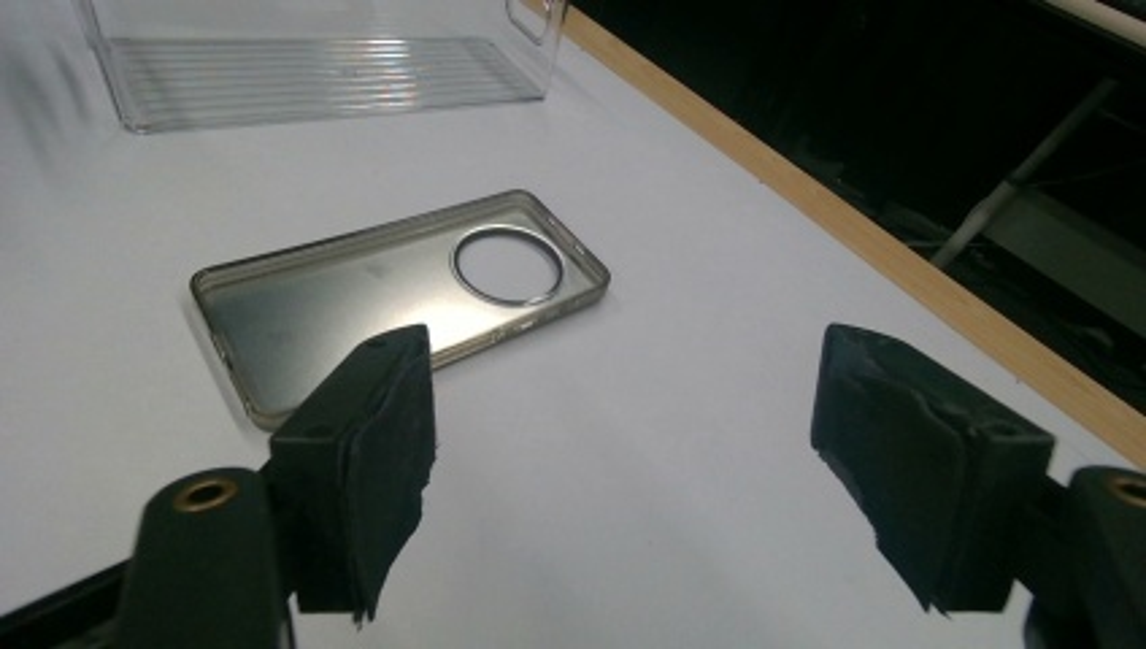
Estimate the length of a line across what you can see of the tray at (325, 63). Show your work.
True size: about 25.5 cm
Edges: (101, 66), (552, 66)
Size in the image = 552 - 101 = 451 px
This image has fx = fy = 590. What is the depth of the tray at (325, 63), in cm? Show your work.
Distance from the camera = focal length * true size / size in the image = 590 * 25.5 / 451 = 33.4 cm
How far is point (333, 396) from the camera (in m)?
0.073
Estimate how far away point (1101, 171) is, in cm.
127.6
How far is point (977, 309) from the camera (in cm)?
41.3
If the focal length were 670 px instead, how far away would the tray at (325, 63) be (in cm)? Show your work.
Distance from the camera = focal length * true size / size in the image = 670 * 25.5 / 451 = 37.9 cm
